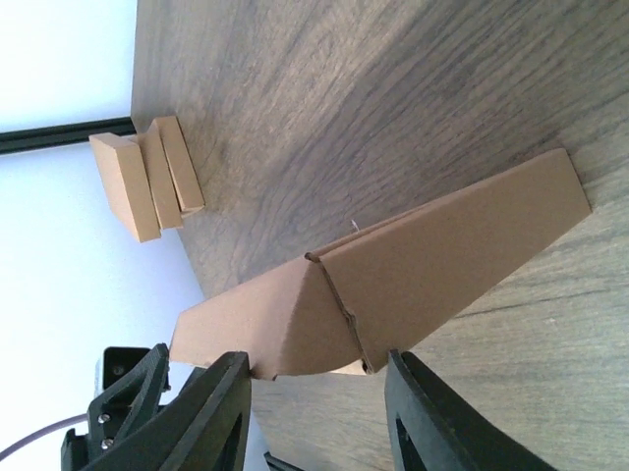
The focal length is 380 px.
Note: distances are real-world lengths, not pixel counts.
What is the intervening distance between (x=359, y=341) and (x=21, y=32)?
0.69 m

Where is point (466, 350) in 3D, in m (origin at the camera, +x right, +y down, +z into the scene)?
(0.096, 0.072, 0.237)

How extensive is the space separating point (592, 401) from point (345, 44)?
0.785 ft

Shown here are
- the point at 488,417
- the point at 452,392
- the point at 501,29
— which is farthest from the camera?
the point at 488,417

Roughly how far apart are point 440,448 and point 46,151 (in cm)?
89.3

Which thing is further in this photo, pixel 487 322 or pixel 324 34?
pixel 324 34

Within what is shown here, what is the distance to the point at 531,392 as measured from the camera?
208 millimetres

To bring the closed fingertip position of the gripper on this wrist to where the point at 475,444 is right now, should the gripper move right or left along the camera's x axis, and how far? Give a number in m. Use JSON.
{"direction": "right", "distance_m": 0.022}

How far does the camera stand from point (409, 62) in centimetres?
20.8

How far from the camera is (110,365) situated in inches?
12.23

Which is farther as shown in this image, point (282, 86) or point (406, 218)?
point (282, 86)

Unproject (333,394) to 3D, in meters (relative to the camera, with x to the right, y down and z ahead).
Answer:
(0.022, 0.169, 0.404)

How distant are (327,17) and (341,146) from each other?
0.275 ft

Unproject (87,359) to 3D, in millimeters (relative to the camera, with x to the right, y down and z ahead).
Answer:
(-389, 215, 657)

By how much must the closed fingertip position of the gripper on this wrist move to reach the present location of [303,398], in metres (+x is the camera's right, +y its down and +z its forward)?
(-0.013, 0.170, 0.382)

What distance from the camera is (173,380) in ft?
2.29

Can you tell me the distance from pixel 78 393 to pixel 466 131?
72.0 centimetres

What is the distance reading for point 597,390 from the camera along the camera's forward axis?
179mm

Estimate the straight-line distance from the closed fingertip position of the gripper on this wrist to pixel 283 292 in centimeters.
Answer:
2.2

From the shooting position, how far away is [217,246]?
567mm

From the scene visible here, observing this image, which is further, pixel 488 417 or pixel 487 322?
pixel 488 417

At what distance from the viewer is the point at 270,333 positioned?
9.7cm

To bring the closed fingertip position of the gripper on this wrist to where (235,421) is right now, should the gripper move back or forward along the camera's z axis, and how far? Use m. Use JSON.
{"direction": "back", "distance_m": 0.017}

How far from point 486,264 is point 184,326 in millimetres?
170

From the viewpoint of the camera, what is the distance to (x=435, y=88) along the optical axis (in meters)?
0.20

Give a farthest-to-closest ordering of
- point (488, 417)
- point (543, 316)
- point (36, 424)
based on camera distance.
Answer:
point (36, 424) > point (488, 417) > point (543, 316)

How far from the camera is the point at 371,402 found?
0.35 meters
